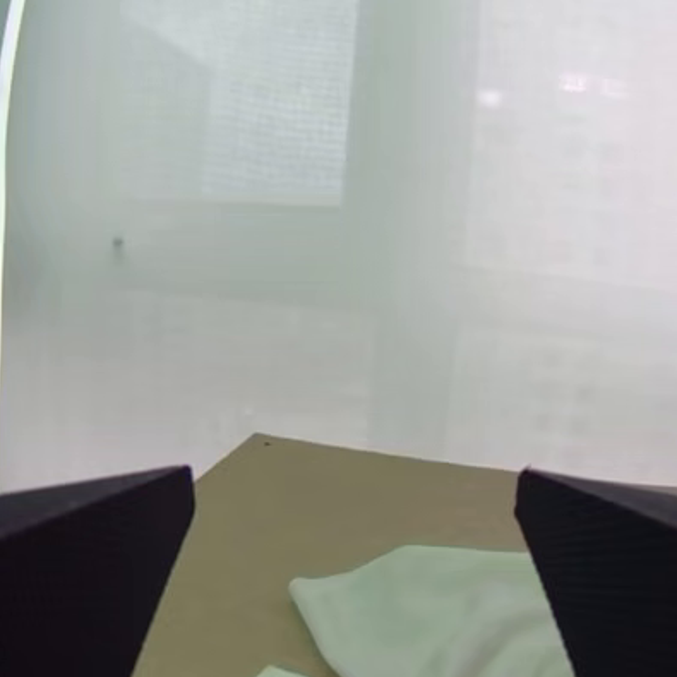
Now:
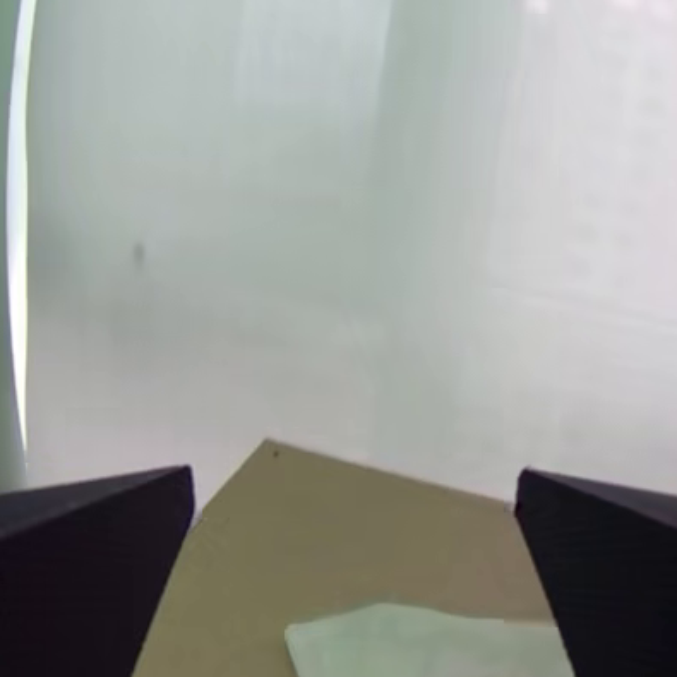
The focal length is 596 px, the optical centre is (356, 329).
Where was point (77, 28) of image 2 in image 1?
[59, 40]
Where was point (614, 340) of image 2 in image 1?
[608, 280]
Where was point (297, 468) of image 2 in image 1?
[290, 456]
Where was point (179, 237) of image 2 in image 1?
[157, 227]
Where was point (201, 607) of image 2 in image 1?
[187, 567]
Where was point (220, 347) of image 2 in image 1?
[201, 338]
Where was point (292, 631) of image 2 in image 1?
[298, 585]
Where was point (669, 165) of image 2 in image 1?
[633, 104]
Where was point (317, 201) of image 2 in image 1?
[296, 173]
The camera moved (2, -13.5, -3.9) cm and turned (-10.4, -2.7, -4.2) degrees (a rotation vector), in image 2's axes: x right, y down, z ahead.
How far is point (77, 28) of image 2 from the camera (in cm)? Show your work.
In image 1: (59, 40)
Lens distortion: too large to triangulate
Depth: about 60.0 cm
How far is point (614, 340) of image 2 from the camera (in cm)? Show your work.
In image 1: (608, 280)
Lens distortion: too large to triangulate
Depth: about 55.2 cm
